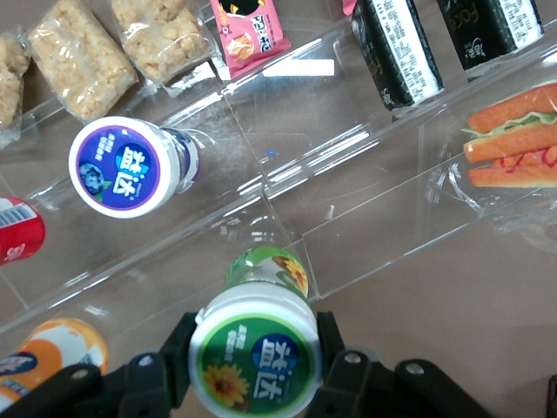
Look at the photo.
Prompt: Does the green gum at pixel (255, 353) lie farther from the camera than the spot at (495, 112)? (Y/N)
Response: N

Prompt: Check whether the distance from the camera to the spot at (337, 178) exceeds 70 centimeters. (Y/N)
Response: N

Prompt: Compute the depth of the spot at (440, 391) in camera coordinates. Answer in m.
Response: approx. 0.089 meters

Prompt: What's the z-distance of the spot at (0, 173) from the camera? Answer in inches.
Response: approx. 13.6 inches

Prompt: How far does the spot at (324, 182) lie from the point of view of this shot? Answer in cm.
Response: approx. 34.8 centimeters

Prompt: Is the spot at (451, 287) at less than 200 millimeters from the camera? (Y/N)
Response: N

